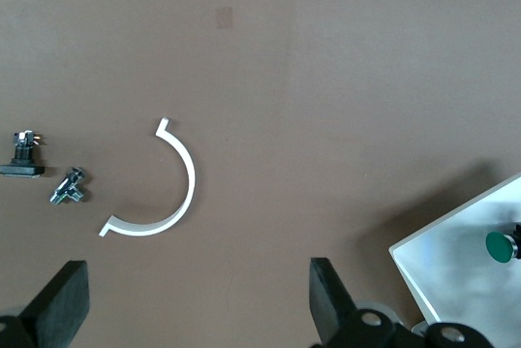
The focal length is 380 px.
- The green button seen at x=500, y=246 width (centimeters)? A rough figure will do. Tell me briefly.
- 3 centimetres wide.
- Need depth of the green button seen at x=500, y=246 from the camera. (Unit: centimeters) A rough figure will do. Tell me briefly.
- Around 49 centimetres.
